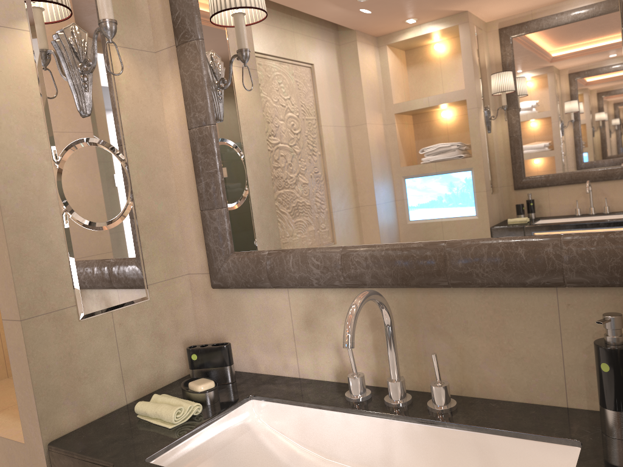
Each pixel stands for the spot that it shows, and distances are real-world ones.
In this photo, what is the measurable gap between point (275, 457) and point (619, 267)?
799 mm

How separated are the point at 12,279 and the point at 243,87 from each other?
691 millimetres

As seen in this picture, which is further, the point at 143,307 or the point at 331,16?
the point at 143,307

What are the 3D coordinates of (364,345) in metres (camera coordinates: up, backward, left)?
(-0.27, -1.28, -0.13)

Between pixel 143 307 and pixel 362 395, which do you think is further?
pixel 143 307

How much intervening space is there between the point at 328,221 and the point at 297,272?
15 cm

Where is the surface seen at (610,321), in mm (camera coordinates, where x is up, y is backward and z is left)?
(-149, -906, -502)

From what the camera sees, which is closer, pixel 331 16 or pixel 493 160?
pixel 493 160

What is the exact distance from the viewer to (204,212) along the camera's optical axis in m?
1.46

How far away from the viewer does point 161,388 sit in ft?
4.80

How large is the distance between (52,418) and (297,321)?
61cm

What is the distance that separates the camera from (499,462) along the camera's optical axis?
998 mm

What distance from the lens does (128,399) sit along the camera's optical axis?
1386 millimetres

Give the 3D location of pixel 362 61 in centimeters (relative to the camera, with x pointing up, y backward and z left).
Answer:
(37, -116, -11)

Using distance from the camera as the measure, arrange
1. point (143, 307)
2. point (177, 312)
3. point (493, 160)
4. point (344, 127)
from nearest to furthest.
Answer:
point (493, 160), point (344, 127), point (143, 307), point (177, 312)

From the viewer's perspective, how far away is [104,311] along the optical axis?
134 centimetres

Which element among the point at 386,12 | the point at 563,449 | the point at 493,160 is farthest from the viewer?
the point at 386,12

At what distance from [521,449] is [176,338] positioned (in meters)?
0.95

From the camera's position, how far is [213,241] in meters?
1.45

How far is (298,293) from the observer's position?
1.37 meters

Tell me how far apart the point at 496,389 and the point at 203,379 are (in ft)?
2.28

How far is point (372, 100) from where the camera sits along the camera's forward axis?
3.82ft

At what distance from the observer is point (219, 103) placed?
55.1 inches
